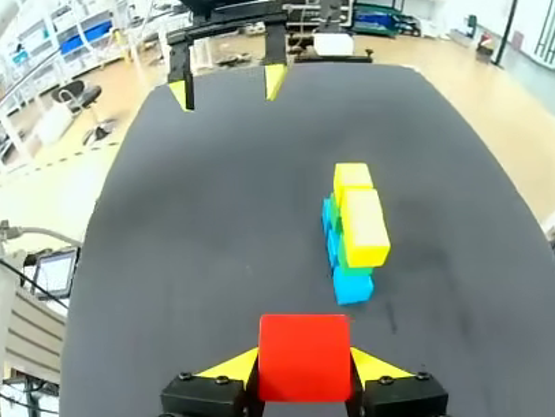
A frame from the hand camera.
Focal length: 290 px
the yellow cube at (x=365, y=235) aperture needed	3.3 cm.
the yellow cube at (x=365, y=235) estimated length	6.9 cm.
